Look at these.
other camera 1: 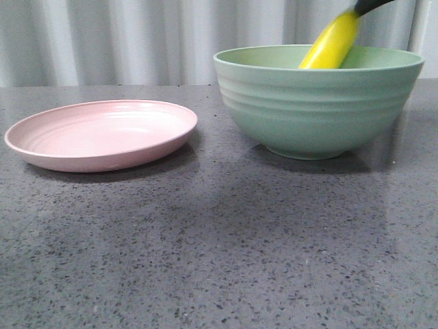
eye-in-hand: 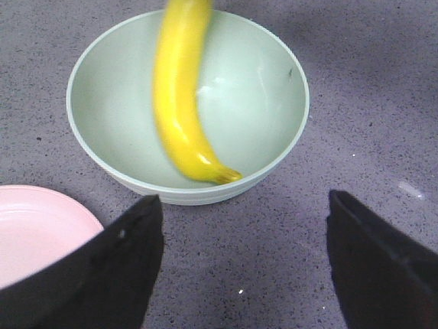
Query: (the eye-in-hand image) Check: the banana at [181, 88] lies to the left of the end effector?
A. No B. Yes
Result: B
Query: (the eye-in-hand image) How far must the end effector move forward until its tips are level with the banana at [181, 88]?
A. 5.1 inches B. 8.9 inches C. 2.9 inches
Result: B
